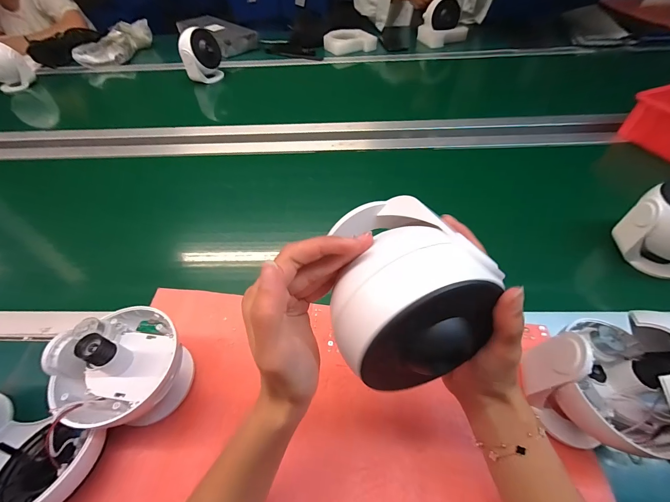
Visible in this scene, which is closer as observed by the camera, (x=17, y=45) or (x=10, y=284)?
(x=10, y=284)

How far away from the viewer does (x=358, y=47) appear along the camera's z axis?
1076mm

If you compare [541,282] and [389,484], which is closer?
[389,484]

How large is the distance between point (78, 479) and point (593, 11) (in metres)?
1.693

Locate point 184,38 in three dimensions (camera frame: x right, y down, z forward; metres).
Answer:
(-0.427, -0.605, 0.869)

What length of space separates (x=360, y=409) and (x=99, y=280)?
1.212 metres

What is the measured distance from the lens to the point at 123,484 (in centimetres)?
30.1

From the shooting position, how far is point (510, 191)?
765mm

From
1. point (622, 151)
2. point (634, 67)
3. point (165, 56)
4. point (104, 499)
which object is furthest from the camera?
point (165, 56)

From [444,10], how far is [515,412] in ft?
4.250

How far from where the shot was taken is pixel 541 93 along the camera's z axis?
119.5cm

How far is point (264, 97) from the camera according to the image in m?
1.541

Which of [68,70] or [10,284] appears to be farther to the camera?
[68,70]

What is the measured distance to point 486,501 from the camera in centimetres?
28.5

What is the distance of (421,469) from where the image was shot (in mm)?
301

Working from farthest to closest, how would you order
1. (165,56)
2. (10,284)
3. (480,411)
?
(165,56) > (10,284) > (480,411)

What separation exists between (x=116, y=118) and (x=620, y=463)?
2336 mm

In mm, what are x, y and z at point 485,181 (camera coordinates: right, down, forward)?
(394, -180, 799)

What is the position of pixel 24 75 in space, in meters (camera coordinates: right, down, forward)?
(-0.980, -0.553, 0.966)

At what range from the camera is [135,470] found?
308mm

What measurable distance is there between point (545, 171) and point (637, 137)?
0.164 metres

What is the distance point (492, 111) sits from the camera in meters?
1.343

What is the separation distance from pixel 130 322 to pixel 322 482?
0.880ft
